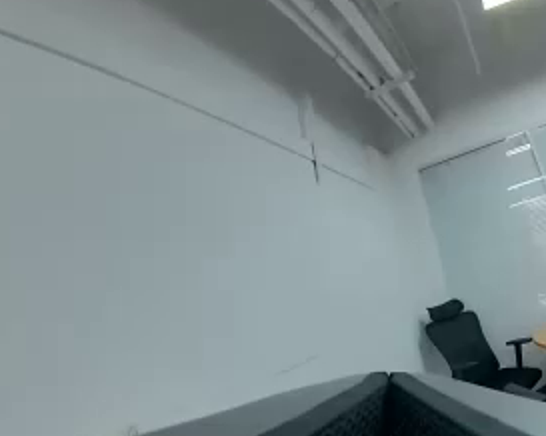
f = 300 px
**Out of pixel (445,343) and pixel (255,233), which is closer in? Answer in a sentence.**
Comparing how far pixel (445,343) and pixel (255,233) are from the camera, the nearer is pixel (255,233).

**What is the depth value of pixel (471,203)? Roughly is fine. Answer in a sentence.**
In this image, the depth of pixel (471,203) is roughly 2.1 metres.

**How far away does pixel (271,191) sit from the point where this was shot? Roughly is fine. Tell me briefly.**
The depth of pixel (271,191) is 1.3 metres.

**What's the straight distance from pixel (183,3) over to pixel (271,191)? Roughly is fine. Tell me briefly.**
The Euclidean distance from pixel (183,3) to pixel (271,191) measures 0.9 metres.

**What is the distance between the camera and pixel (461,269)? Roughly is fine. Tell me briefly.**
Pixel (461,269) is at a depth of 2.1 metres.

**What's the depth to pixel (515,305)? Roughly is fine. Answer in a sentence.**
The distance from the camera to pixel (515,305) comes out to 1.8 metres.

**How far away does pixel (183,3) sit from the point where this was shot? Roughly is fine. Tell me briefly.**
Along the camera's viewing axis, pixel (183,3) is 1.2 metres out.

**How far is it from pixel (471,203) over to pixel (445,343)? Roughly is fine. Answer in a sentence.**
The actual distance between pixel (471,203) and pixel (445,343) is close to 1.2 metres.

